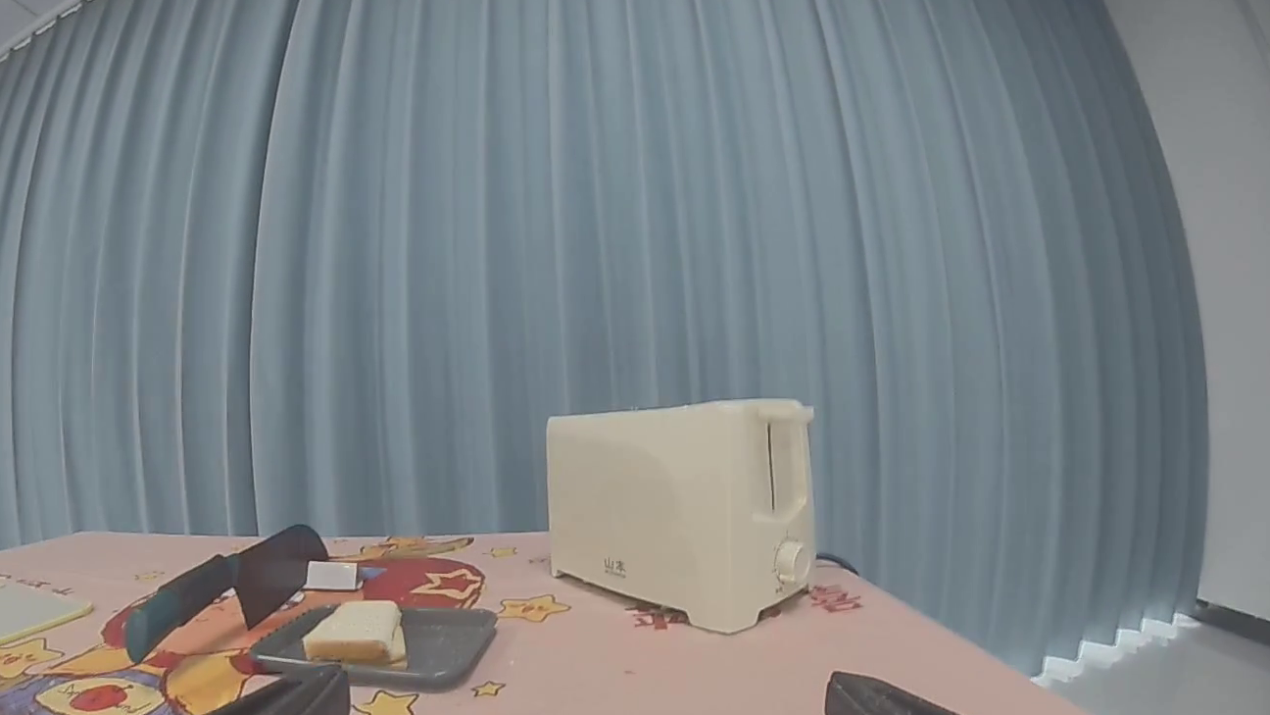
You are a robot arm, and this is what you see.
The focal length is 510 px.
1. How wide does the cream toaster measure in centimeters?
14.7
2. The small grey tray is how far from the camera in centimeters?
32.7
